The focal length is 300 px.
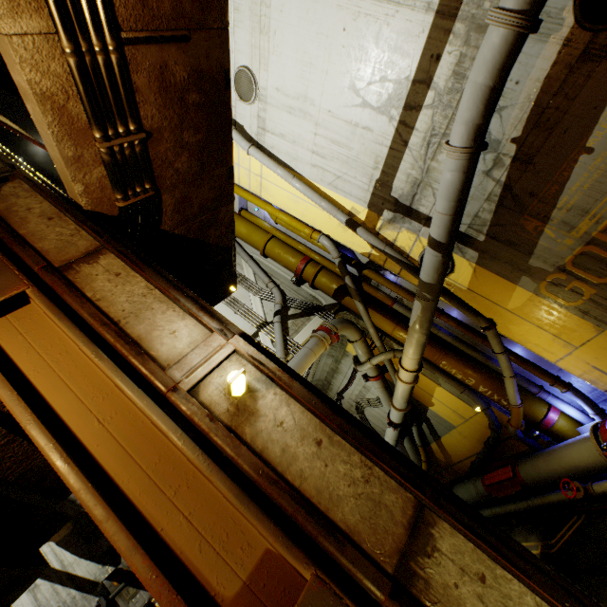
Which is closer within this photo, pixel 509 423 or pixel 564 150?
pixel 564 150

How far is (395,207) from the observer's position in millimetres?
7184

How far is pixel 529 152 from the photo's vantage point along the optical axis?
5.17 meters

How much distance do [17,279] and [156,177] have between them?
5.92 ft

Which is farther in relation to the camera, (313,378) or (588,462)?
(313,378)

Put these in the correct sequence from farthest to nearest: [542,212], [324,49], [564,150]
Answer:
[324,49], [542,212], [564,150]

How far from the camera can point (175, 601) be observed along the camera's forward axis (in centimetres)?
125

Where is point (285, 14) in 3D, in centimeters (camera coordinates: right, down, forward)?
(-38, -599, 630)

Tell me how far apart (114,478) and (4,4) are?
299 cm

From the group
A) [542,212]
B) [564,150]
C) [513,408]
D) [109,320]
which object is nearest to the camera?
[109,320]

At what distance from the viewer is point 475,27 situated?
4.74m

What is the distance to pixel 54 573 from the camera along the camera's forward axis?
5.09 metres

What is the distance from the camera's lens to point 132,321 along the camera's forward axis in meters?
2.17

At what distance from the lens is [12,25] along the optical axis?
2.00m

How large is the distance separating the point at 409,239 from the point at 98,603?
9125mm

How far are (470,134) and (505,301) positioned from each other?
3953 mm

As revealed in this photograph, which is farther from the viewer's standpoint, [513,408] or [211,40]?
[513,408]

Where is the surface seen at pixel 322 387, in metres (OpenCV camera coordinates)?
(0.92, 3.96, 14.34)

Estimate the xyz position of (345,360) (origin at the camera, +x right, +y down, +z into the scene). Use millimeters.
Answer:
(1664, 2263, 11969)

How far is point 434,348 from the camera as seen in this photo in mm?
8656

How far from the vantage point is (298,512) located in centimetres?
152

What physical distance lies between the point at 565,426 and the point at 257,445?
364 inches

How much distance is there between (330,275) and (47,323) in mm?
8239
